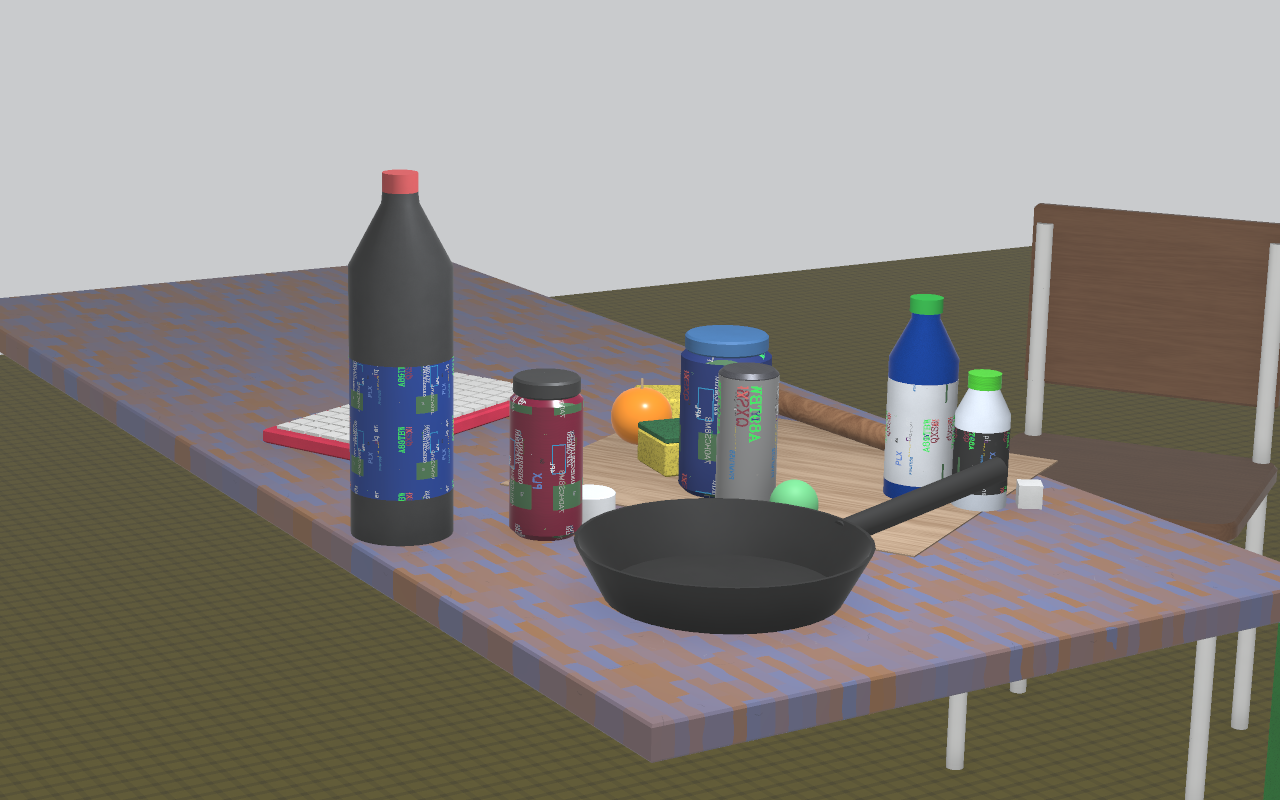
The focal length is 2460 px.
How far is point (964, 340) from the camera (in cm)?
697.0
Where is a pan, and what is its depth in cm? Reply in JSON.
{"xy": [747, 556], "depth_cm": 205.1}
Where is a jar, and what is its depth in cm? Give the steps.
Position in the image: (546, 454)
Edges: (545, 540), (547, 368)
Span in pixels = sqrt((547 - 545)^2 + (540 - 368)^2) = 172 px
Actual span: about 14.6 cm
Depth = focal length * actual span / span in pixels = 2460 * 14.6 / 172 = 208.8 cm
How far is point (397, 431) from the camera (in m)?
2.050
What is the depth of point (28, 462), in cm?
555.6
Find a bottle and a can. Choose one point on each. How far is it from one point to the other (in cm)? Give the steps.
Bottle: at (400, 374), depth: about 203.8 cm
Can: at (747, 431), depth: about 212.9 cm
Gap in the image plane: about 29.5 cm
Depth gap = 212.9 - 203.8 = 9.1 cm
Total distance = sqrt(gap in the image plane^2 + depth gap^2) = sqrt(29.5^2 + 9.1^2) = 30.9 cm
